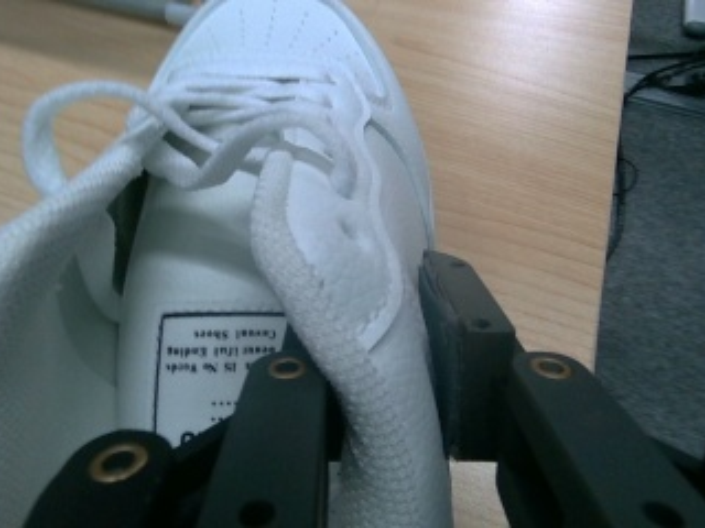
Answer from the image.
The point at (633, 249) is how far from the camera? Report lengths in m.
Around 0.890m.
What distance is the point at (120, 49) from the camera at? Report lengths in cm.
It's about 25.2cm away.
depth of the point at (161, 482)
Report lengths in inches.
2.1in or so.
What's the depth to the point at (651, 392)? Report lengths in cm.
76.7cm.
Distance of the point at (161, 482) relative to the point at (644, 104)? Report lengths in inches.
Roughly 50.2in in a straight line.
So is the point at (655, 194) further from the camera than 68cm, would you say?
Yes
